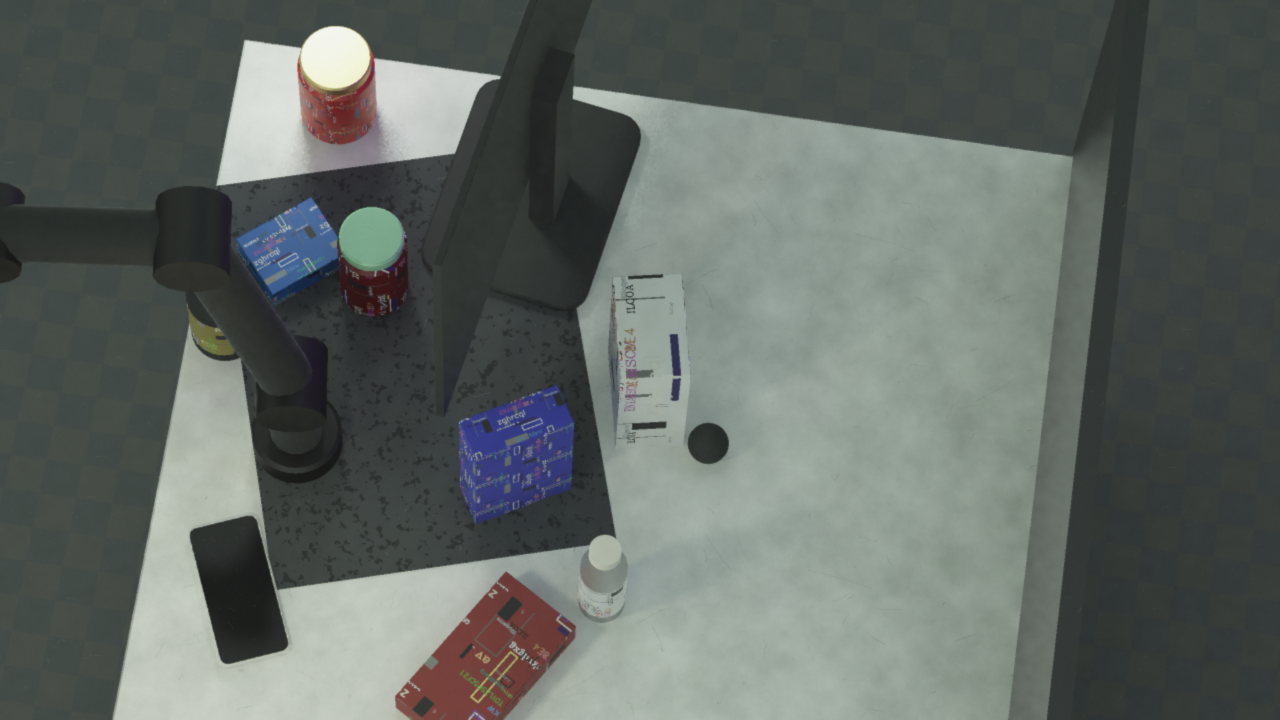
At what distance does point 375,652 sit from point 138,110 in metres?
1.112

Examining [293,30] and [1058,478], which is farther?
[293,30]

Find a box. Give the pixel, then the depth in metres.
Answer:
(648, 360), 4.226 metres

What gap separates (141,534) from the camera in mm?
5005

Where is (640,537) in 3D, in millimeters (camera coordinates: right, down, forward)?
(0, 169, 4349)

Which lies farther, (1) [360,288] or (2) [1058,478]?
(1) [360,288]

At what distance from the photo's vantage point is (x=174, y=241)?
12.786 feet

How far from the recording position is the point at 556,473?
4310 millimetres

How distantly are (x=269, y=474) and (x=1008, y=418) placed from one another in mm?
714

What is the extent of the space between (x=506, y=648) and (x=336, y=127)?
0.559 m

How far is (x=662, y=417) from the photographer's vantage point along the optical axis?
431.6 centimetres

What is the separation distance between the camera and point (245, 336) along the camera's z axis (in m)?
4.067

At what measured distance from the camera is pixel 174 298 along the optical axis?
5114 millimetres

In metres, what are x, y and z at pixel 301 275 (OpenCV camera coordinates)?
(-0.327, -0.082, 4.410)

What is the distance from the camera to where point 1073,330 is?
13.630ft

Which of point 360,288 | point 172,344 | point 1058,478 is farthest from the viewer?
point 172,344

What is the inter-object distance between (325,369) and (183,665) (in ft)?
1.032

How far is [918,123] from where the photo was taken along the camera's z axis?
5.226 metres
